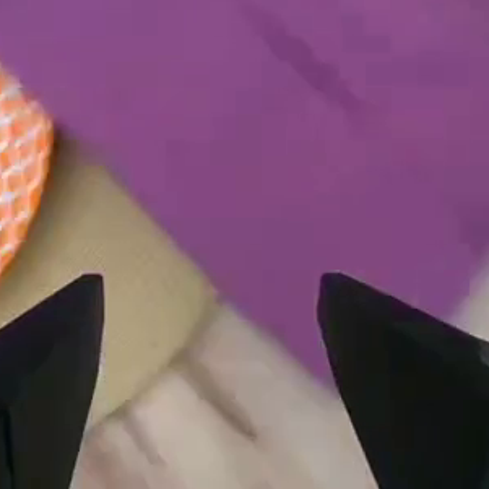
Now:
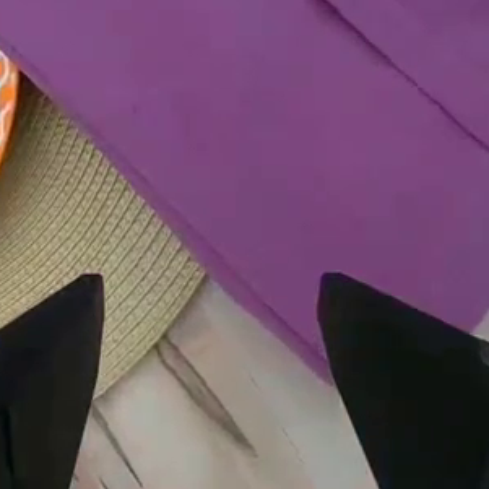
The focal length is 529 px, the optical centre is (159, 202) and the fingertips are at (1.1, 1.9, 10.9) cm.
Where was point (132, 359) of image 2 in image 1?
[153, 372]
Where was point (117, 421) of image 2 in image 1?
[143, 428]
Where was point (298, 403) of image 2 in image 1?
[300, 407]
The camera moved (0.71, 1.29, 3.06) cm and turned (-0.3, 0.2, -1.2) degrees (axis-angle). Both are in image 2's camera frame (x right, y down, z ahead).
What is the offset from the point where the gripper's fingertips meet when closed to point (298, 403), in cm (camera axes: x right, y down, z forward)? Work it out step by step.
Same point in image 1: (300, 407)
Lens distortion: small
Without the rotation = (300, 407) rotated by (0.3, -0.2, 1.2) degrees = (293, 407)
Shift in x = 293 - 298 = -5 px, too small to triangulate
Depth ≈ 18.6 cm
Right of the camera = (x - centre x) × depth / focal length = (298 - 159) × 18.6 / 529 = 4.9 cm
Down from the camera = (y - centre y) × depth / focal length = (403 - 202) × 18.6 / 529 = 7.1 cm
From the fingertips = (right, down, depth) - fingertips = (4.9, 7.1, 18.6) - (1.1, 1.9, 10.9) = (3.8, 5.2, 7.7) cm
Between the fingers? no
